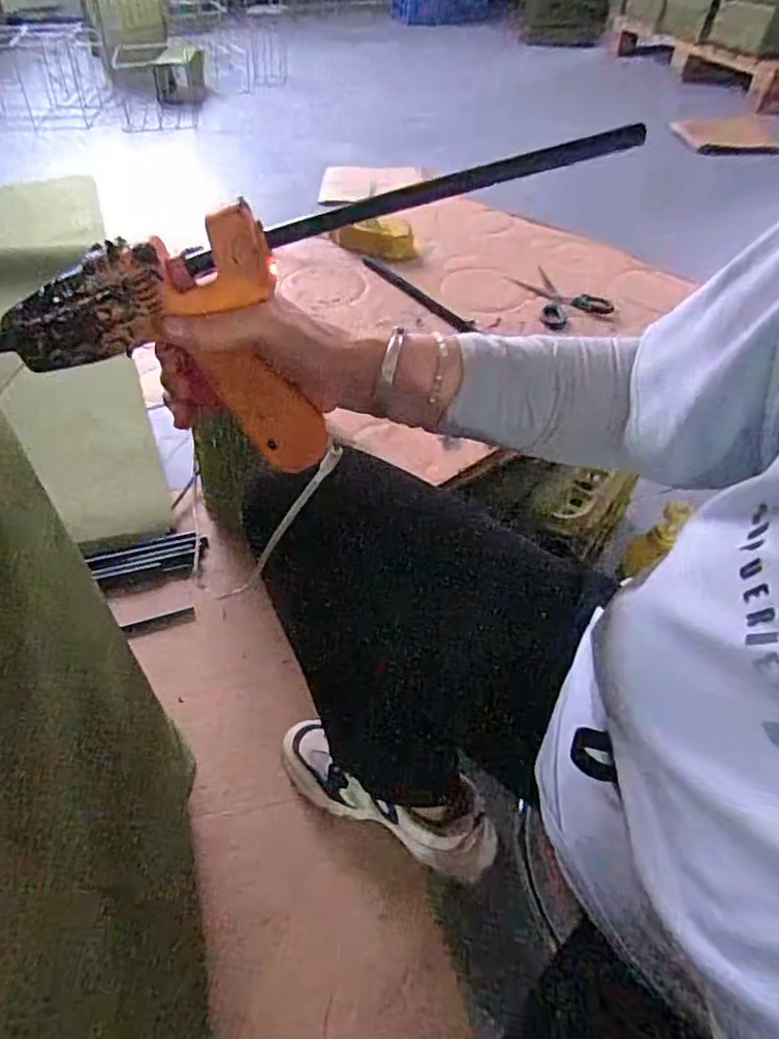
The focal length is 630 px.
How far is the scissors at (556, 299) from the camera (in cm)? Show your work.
Edge pixels: (511, 278), (600, 319)
True size parallel to the image plane: about 13.1 cm
Size in pixels = sqrt((600 - 511)^2 + (319 - 278)^2) = 98 px
Depth = focal length * true size / size in pixels = 630 * 13.1 / 98 = 84.2 cm
